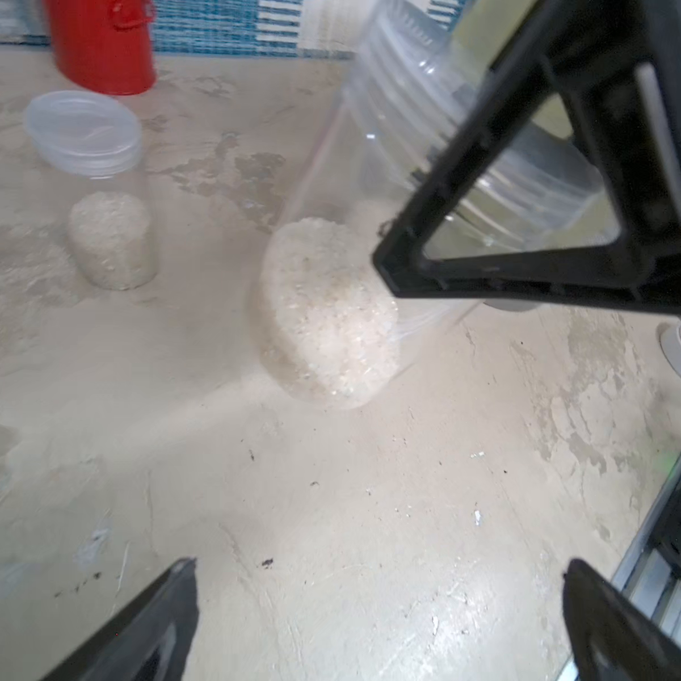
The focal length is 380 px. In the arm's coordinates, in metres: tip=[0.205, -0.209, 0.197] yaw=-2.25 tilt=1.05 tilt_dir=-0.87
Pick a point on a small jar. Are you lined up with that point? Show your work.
Small jar: pixel (84, 131)
Going straight down, the gripper lands at: (296, 567)
Gap right in the image ≈ -0.156 m
Gap up in the image ≈ 0.198 m
Image right, in the arm's axes = (cos(yaw), sin(yaw)) = (cos(-2.25), sin(-2.25)) = (-0.628, -0.778)
Image up, in the arm's axes = (-sin(yaw), cos(yaw)) = (0.778, -0.628)
Move = gap right × image right + gap up × image up = -0.156 × (-0.628, -0.778) + 0.198 × (0.778, -0.628) = (0.252, -0.003) m
Target = tip + move = (0.205, -0.209) + (0.252, -0.003) = (0.457, -0.212) m
Length of the move = √(0.252² + (-0.003)²) = 0.252 m
Lined up (within 0.02 m)? 0.252 ≥ 0.02, so no
